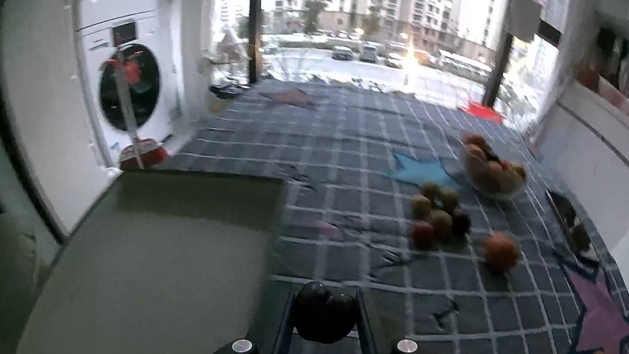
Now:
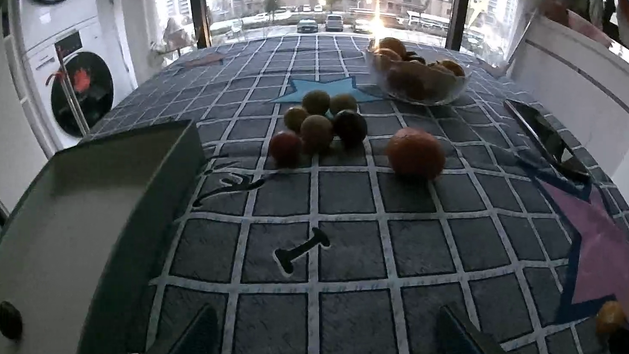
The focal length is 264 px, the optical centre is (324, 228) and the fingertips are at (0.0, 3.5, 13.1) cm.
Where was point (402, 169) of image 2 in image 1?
[495, 263]
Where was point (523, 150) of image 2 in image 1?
[557, 242]
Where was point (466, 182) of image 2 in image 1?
[524, 270]
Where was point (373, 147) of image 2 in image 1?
[472, 239]
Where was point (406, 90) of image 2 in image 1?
[485, 186]
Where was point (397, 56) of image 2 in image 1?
[483, 155]
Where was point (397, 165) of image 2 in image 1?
[493, 260]
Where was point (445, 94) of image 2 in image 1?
[510, 191]
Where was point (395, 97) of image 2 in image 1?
[477, 190]
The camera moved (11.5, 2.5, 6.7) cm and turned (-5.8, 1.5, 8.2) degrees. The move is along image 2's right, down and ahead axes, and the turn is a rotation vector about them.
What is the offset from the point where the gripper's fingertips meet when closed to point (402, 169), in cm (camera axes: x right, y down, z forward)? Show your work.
In image 1: (495, 263)
Lens distortion: too large to triangulate
Estimated depth ≈ 16.0 cm
Right of the camera ≈ 4.9 cm
Down from the camera ≈ -3.8 cm
From the fingertips = (right, down, depth) − fingertips = (4.9, -3.8, 16.0) − (0.0, 3.5, 13.1) = (4.9, -7.3, 2.9) cm
Would closing now pinch that exact spot? no
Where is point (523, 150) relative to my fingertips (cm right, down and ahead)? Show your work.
In image 1: (557, 242)
Lens distortion: too large to triangulate
Estimated depth ≈ 20.1 cm
Right of the camera ≈ 20.0 cm
Down from the camera ≈ -7.8 cm
From the fingertips = (right, down, depth) − fingertips = (20.0, -7.8, 20.1) − (0.0, 3.5, 13.1) = (20.0, -11.3, 7.0) cm
Would closing now pinch that exact spot? no
